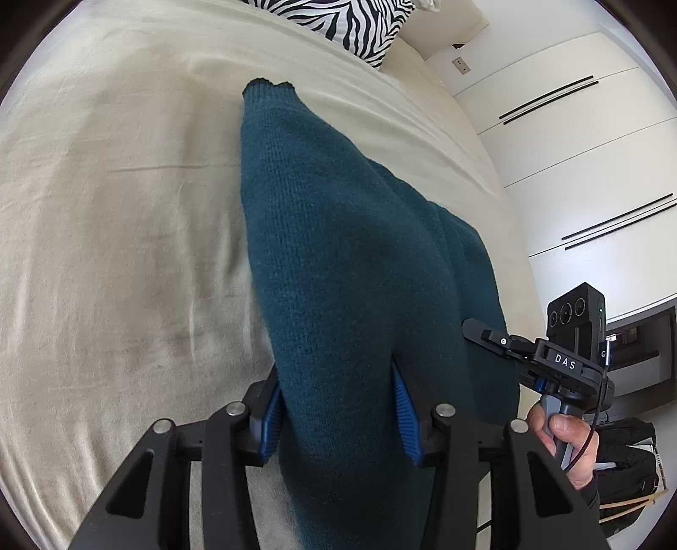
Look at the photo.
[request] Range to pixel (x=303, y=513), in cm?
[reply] Pixel (x=303, y=513) sits about 8.5 centimeters away.
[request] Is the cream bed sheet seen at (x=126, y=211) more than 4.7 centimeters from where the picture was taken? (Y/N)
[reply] Y
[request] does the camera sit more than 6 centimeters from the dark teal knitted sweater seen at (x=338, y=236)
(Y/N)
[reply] Y
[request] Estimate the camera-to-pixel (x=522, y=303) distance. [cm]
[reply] It's 47.8 centimeters away.
